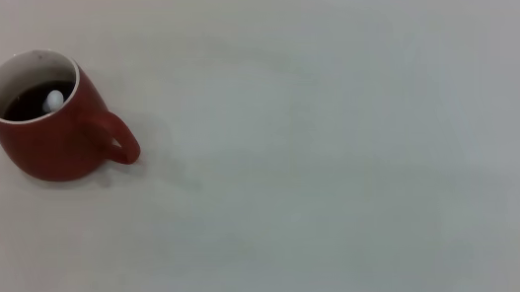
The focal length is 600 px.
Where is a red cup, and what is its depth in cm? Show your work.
Position in the image: (60, 146)
Opposite edges: (10, 158), (96, 90)
Span in the image = sqrt((96 - 10)**2 + (158 - 90)**2) = 110 px
Real span ~ 9.8 cm
Depth = focal length * real span / span in the image = 600 * 9.8 / 110 = 53.5 cm
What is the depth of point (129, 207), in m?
0.542
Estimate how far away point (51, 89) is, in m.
0.552
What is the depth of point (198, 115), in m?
0.591
